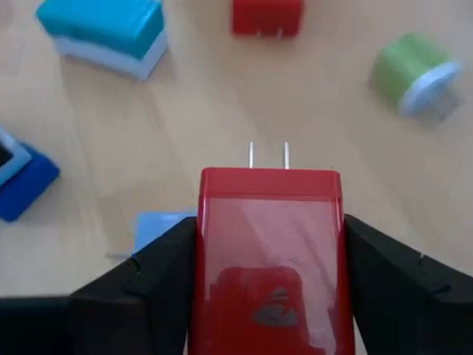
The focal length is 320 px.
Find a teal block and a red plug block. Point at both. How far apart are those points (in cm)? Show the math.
Teal block: pixel (103, 32), depth ≈ 16.9 cm
Red plug block: pixel (269, 258), depth ≈ 8.4 cm
Gap across the image ≈ 12.8 cm
Depth gap = 16.9 - 8.4 = 8.5 cm
Total distance = sqrt(gap across the image^2 + depth gap^2) = sqrt(12.8^2 + 8.5^2) = 15.4 cm
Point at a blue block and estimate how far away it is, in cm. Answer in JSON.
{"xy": [17, 185], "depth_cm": 14.7}
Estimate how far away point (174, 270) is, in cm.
7.4
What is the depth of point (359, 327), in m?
0.086
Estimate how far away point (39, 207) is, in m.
0.158
